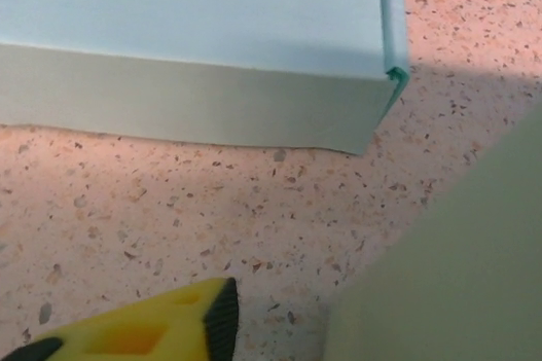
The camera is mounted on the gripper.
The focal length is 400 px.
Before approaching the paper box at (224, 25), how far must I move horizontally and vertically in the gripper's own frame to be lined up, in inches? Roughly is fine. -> 1 inch to the left, 2 inches up
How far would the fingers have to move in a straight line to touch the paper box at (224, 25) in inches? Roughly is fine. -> 3 inches
